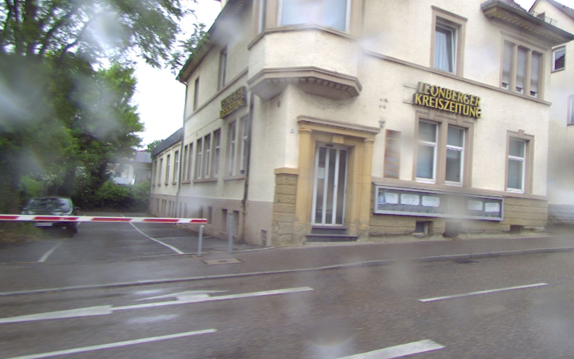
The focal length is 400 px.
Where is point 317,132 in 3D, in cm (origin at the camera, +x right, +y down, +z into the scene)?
(85, -124, 1081)

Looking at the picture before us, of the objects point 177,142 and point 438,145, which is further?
point 177,142

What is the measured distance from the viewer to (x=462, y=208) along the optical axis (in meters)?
13.1

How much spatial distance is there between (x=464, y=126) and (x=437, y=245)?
4.76 m

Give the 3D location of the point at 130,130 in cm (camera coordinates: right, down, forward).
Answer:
(-1328, -399, 3440)

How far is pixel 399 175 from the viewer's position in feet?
39.5

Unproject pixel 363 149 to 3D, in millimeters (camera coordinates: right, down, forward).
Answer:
(2197, -819, 11323)

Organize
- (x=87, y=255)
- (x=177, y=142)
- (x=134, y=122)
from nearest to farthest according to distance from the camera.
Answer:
(x=87, y=255), (x=177, y=142), (x=134, y=122)

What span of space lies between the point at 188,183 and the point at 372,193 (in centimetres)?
1229

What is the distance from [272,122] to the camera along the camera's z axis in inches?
437

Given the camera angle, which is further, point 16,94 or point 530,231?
point 530,231

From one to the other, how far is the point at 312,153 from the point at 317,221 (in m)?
1.88

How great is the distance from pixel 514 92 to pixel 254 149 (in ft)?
32.0

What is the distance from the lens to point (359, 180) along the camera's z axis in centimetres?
1130

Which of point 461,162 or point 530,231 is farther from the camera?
point 530,231

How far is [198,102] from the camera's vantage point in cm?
2021

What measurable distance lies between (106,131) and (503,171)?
29.9m

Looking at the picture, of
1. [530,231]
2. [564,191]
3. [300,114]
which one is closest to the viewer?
[300,114]

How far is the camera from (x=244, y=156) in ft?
41.9

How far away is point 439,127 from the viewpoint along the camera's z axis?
41.9 feet

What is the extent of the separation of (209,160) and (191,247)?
833cm

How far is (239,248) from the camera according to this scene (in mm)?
9827

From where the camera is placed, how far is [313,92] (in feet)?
35.3
